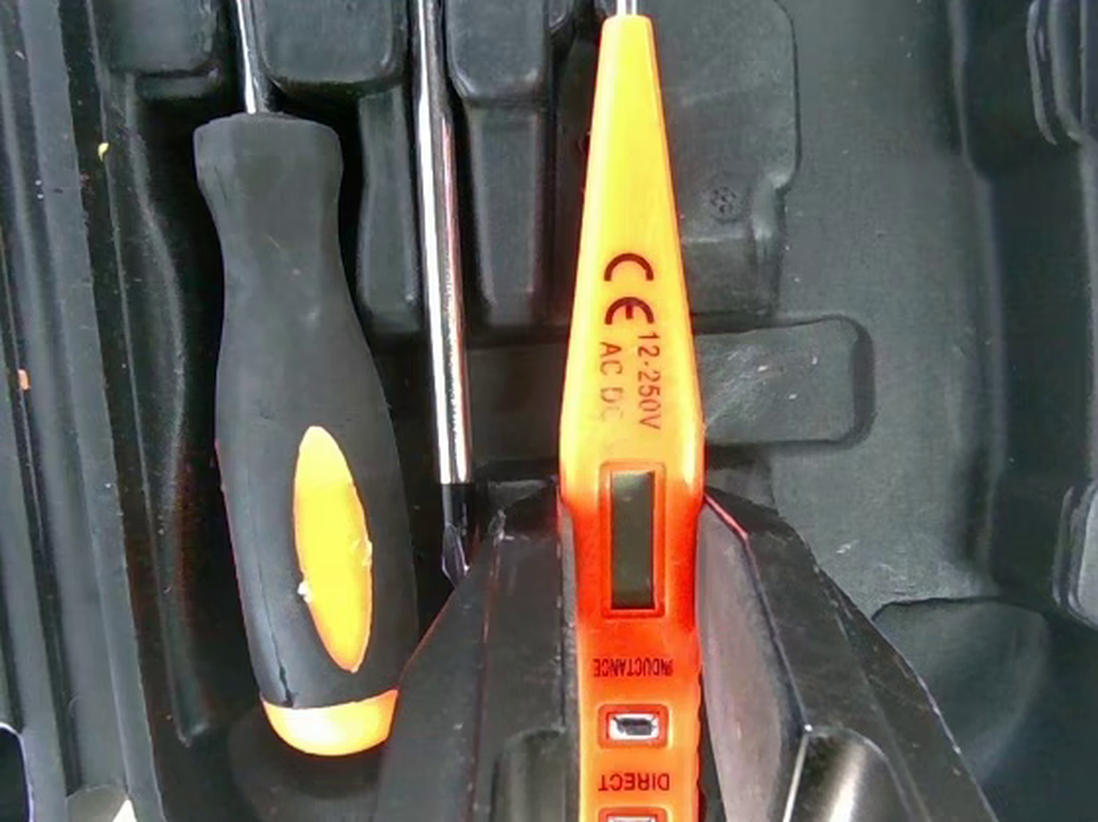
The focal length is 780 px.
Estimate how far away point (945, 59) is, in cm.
10.9
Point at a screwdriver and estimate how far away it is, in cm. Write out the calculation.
Position in the image: (302, 510)
Edges: (216, 388), (372, 364)
Apparent size = √((372 − 216)² + (388 − 364)²) = 158 px
True size ≈ 1.8 cm
Depth = focal length × true size / apparent size = 780 × 1.8 / 158 = 8.9 cm
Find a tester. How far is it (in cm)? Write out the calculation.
Position in the image: (626, 492)
Edges: (561, 442), (703, 442)
Apparent size = 703 − 561 = 142 px
True size ≈ 1.6 cm
Depth = focal length × true size / apparent size = 780 × 1.6 / 142 = 8.8 cm
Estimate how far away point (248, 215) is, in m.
0.090
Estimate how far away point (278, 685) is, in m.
0.094
